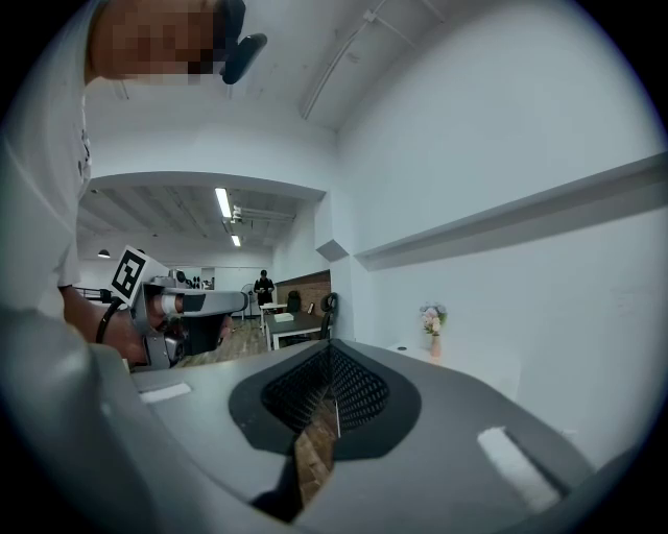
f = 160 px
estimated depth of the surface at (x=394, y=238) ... 98.5 centimetres
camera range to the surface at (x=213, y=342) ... 17.1 centimetres
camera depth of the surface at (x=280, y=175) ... 130.2 centimetres
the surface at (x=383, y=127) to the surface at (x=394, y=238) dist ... 93.8 centimetres
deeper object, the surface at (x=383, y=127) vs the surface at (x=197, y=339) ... the surface at (x=383, y=127)
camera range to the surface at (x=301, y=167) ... 141.0 centimetres
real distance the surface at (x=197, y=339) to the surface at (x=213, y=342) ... 2.2 centimetres
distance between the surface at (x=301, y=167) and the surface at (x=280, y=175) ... 25.0 centimetres
